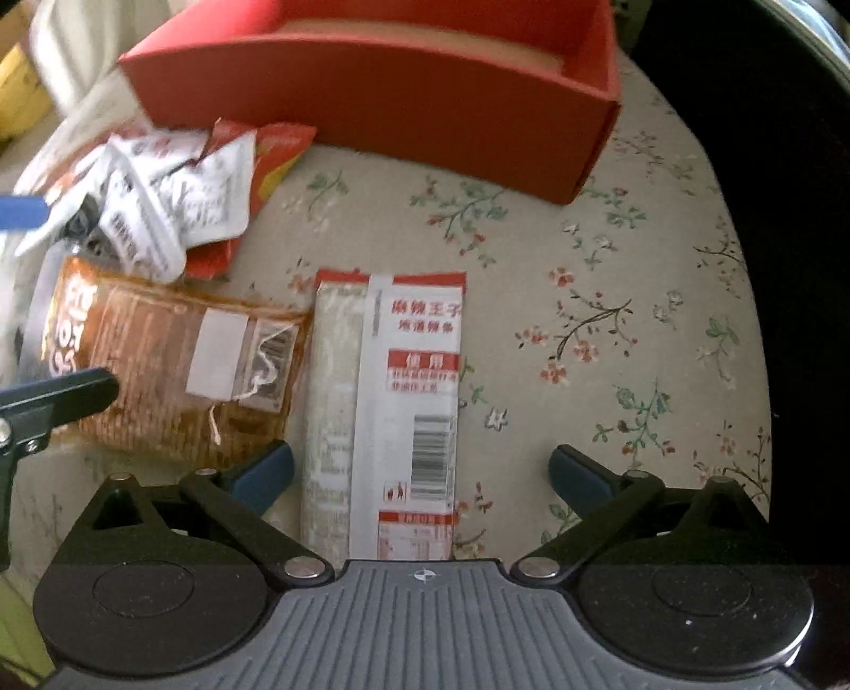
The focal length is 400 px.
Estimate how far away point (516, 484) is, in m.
0.147
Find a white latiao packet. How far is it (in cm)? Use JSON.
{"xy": [405, 427], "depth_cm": 14.6}
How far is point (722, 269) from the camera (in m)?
0.173
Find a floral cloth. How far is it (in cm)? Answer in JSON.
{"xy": [612, 338], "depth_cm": 16.3}
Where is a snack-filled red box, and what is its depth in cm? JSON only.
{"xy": [506, 94], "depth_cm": 13.1}
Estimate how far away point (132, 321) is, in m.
0.130
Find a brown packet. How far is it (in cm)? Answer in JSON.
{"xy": [184, 353], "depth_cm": 13.5}
